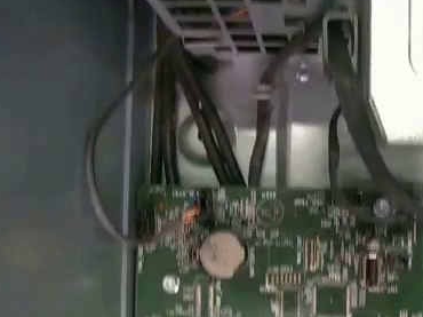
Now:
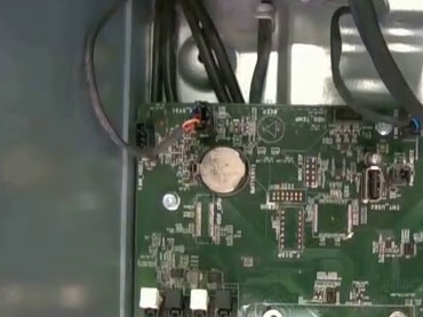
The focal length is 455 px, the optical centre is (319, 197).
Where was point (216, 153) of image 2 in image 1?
[215, 239]
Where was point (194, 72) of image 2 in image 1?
[194, 149]
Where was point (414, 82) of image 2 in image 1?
[412, 161]
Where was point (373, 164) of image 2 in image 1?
[371, 251]
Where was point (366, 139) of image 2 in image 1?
[364, 222]
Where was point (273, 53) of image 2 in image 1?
[272, 131]
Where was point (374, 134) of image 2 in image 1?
[372, 217]
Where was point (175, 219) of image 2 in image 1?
[175, 301]
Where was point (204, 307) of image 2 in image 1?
out of view
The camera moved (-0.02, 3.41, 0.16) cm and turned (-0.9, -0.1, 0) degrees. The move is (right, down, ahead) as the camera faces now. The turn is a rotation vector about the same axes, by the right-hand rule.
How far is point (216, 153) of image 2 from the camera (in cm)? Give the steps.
In image 1: (215, 239)
Lens distortion: small
With the camera's turn undone = (215, 239) rotated by (0.9, 0.1, 0) degrees = (216, 232)
Shift in y = 232 − 153 = 79 px
Pixels from centre = 232 − 197 = 35 px
Depth = (focal length × move down − pixels from centre × move ahead) / shift = (455 × 3.41 − 35 × 0.16) / 79 = (1551.55 − 5.6) / 79 = 1545.95 / 79 = 19.6 cm
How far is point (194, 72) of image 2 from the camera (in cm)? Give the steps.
In image 1: (194, 149)
Lens distortion: small
With the camera's turn undone = (194, 149) rotated by (0.9, 0.1, 0) degrees = (195, 142)
Shift in y = 142 − 72 = 70 px
Pixels from centre = 142 − 197 = -55 px
Depth = (focal length × move down − pixels from centre × move ahead) / shift = (455 × 3.41 − (-55) × 0.16) / 70 = (1551.55 − (-8.8)) / 70 = 1560.35 / 70 = 22.3 cm
